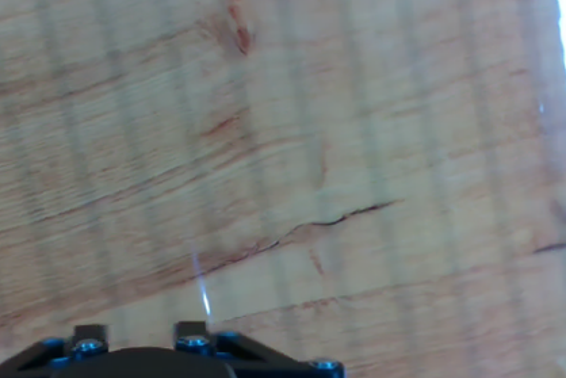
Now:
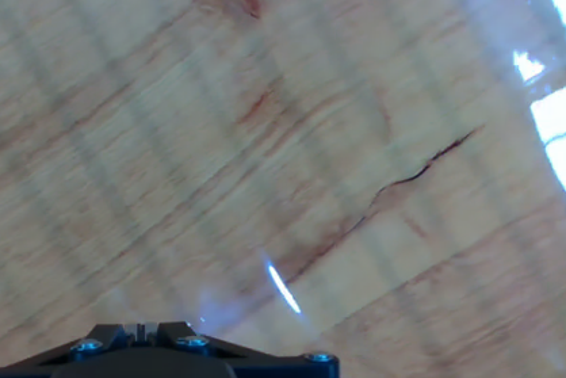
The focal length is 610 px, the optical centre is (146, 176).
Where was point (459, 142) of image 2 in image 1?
[377, 207]
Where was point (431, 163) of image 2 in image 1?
[348, 216]
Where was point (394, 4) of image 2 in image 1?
[362, 77]
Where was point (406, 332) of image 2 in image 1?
[283, 346]
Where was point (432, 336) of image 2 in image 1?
[302, 356]
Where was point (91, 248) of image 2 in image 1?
[50, 198]
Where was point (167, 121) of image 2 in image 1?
[143, 114]
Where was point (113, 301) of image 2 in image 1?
[54, 246]
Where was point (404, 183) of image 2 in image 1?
[320, 226]
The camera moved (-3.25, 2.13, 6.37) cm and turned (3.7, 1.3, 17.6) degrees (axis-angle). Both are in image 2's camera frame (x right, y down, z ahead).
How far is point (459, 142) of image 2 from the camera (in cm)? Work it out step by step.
In image 1: (377, 207)
Lens distortion: small
With the camera's turn undone = (377, 207) rotated by (-3.7, -1.3, -17.6) degrees = (366, 177)
Parallax in x = 366 - 459 = -93 px
Pixels from centre = 366 - 146 = 220 px
Depth = (focal length · move right - pixels from centre · move ahead) / parallax = (610 · (-3.25) - 220 · 6.37) / (-93) = (-1982.5 - 1401.4) / (-93) = -3383.9 / (-93) = 36.4 cm
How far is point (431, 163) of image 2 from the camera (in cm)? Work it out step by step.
In image 1: (348, 216)
Lens distortion: small
With the camera's turn undone = (348, 216) rotated by (-3.7, -1.3, -17.6) degrees = (342, 194)
Parallax in x = 342 - 431 = -89 px
Pixels from centre = 342 - 146 = 196 px
Depth = (focal length · move right - pixels from centre · move ahead) / parallax = (610 · (-3.25) - 196 · 6.37) / (-89) = (-1982.5 - 1248.52) / (-89) = -3231.02 / (-89) = 36.3 cm
